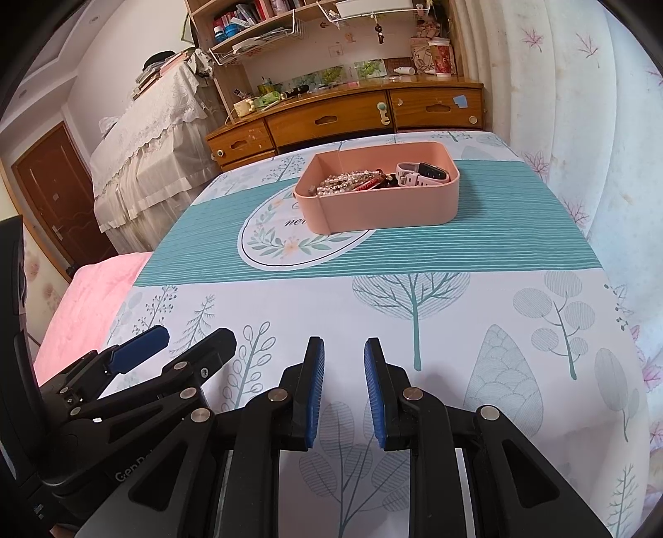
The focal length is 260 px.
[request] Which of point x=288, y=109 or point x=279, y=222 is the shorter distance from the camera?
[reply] Point x=279, y=222
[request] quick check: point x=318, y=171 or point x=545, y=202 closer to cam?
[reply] Point x=545, y=202
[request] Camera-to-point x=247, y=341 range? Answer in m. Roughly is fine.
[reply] 0.23 m
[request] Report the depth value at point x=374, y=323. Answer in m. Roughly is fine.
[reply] 0.21 m
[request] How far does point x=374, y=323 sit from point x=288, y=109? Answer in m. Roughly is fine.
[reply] 0.98 m
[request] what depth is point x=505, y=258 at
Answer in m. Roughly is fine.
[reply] 0.22 m
